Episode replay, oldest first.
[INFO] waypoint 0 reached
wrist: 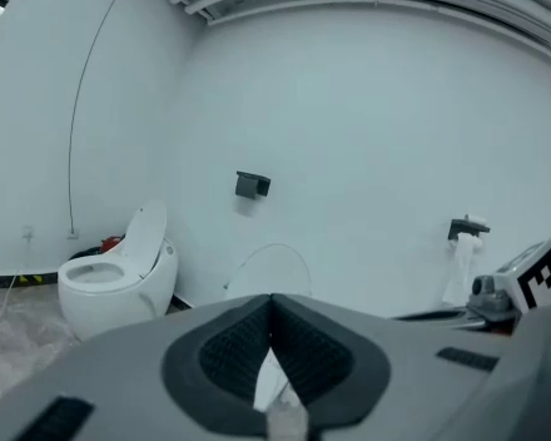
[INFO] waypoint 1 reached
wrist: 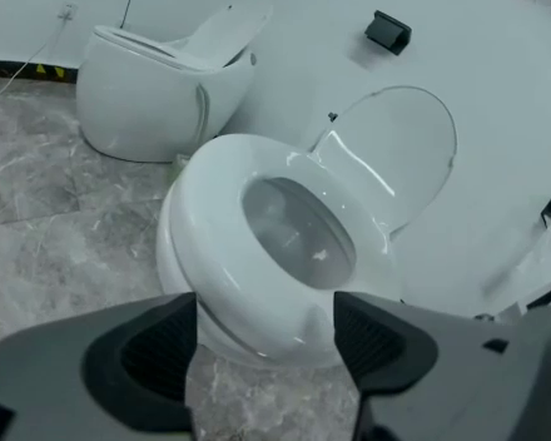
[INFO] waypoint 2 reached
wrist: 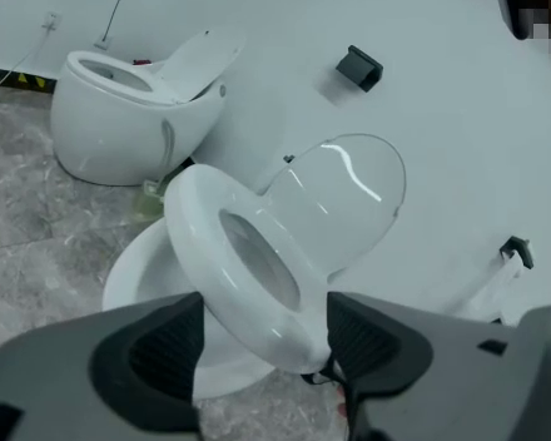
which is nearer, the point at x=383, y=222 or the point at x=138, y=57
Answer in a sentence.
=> In the depth comparison of the point at x=383, y=222 and the point at x=138, y=57, the closer one is the point at x=383, y=222.
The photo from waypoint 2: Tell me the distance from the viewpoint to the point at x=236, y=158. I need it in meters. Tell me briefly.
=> The point at x=236, y=158 sits 0.982m from the camera.
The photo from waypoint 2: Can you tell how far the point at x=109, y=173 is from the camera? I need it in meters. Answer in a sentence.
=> From where the picture was taken, the point at x=109, y=173 is about 0.567m away.
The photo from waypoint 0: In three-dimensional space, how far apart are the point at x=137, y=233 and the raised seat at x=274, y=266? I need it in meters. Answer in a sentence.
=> Taking depth into account, the point at x=137, y=233 and the raised seat at x=274, y=266 are 0.841m apart.
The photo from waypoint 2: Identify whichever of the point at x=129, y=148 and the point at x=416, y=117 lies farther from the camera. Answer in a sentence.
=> Depth comparison of the point at x=129, y=148 and the point at x=416, y=117: the farther is the point at x=416, y=117.
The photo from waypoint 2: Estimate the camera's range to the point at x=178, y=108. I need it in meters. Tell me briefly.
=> The point at x=178, y=108 sits 0.540m from the camera.
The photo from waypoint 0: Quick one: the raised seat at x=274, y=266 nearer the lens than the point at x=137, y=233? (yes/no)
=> yes
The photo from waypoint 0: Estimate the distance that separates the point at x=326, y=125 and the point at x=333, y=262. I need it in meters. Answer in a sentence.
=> The point at x=326, y=125 and the point at x=333, y=262 sit about 0.706m from each other.
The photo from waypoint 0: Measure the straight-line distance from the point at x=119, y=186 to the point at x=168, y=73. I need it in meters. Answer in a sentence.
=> The Euclidean distance from the point at x=119, y=186 to the point at x=168, y=73 measures 1.056m.
